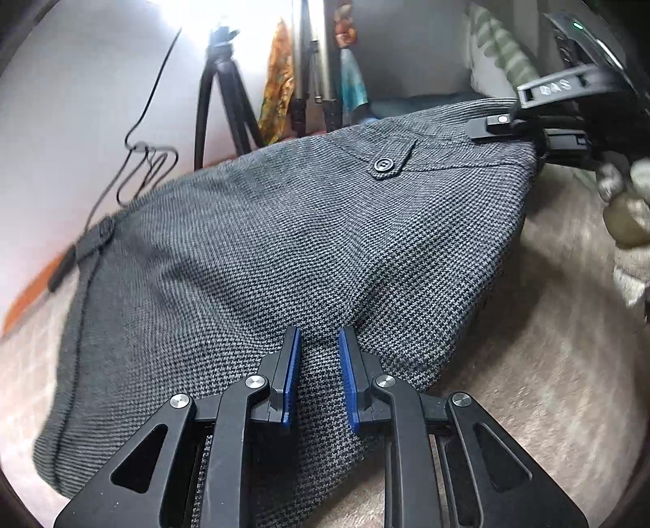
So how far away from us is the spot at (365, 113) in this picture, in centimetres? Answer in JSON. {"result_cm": 31.7}
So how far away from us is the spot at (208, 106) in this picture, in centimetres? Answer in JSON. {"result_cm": 22.1}
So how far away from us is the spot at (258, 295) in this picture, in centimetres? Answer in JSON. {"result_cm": 12.2}
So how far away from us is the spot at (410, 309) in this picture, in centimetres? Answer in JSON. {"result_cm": 10.8}
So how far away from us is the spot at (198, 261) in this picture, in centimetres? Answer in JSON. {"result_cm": 13.4}
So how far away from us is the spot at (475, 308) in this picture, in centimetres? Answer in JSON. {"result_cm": 10.5}
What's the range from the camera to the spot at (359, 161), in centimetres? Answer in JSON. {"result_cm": 18.4}
